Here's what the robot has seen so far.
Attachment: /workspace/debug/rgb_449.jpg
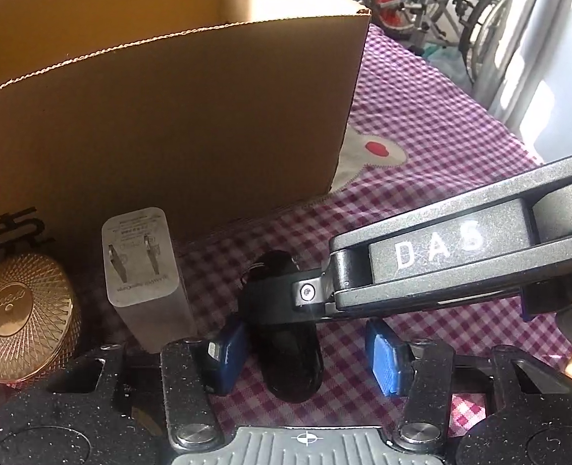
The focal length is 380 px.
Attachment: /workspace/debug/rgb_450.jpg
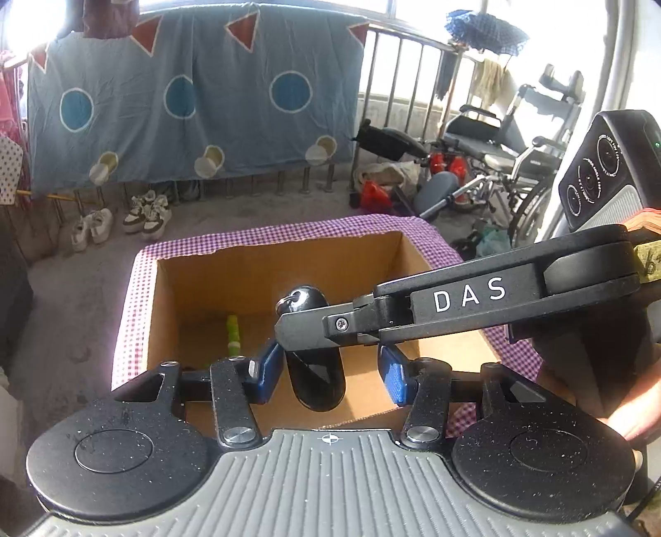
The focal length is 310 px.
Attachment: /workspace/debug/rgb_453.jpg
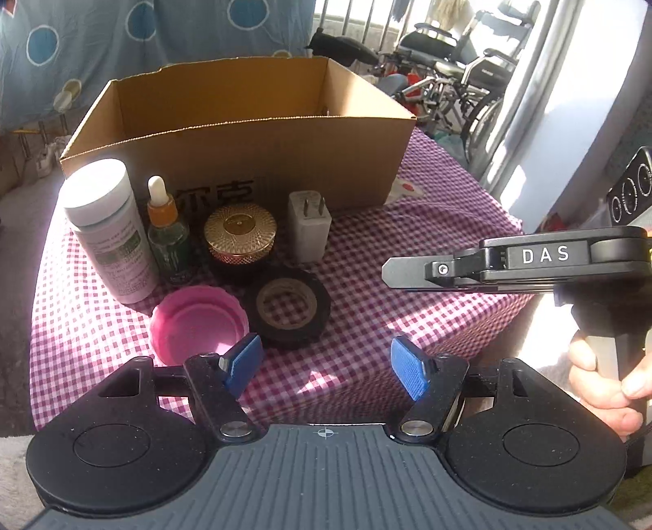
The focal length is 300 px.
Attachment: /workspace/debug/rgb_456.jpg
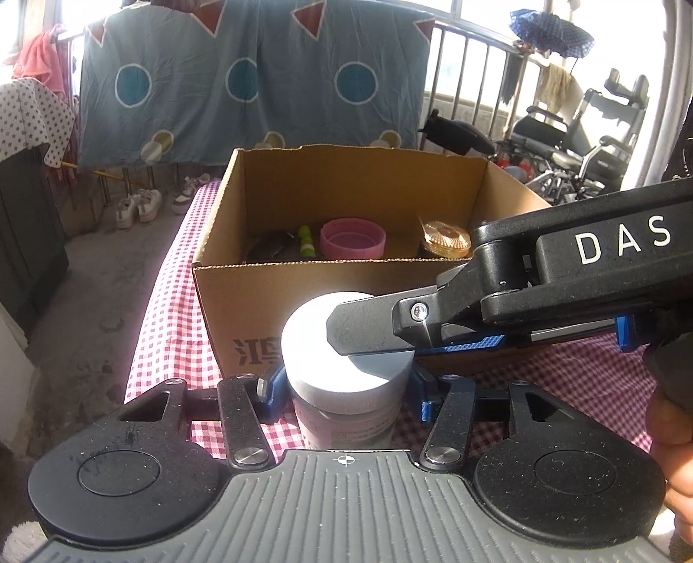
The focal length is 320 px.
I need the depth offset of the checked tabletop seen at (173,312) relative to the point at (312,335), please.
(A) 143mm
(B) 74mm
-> (A)
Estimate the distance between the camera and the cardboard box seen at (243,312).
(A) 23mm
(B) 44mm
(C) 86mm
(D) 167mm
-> (D)
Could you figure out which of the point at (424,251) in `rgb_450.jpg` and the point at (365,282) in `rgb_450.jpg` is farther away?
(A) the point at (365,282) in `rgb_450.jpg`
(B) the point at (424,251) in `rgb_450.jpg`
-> (B)
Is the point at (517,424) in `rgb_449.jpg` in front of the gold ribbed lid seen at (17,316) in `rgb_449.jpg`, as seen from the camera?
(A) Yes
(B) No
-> (A)
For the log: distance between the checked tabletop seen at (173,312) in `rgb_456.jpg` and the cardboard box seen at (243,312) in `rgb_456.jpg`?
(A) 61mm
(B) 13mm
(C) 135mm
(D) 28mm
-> (C)
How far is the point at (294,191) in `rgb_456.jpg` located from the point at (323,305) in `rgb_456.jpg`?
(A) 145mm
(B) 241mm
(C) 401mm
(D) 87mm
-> (B)
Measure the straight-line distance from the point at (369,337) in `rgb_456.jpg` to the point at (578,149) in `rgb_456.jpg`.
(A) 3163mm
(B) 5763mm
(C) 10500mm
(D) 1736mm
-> (D)
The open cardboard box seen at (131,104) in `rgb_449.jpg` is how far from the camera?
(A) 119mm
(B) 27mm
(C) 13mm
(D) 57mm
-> (A)
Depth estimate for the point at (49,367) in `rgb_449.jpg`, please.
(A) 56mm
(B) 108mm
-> (B)
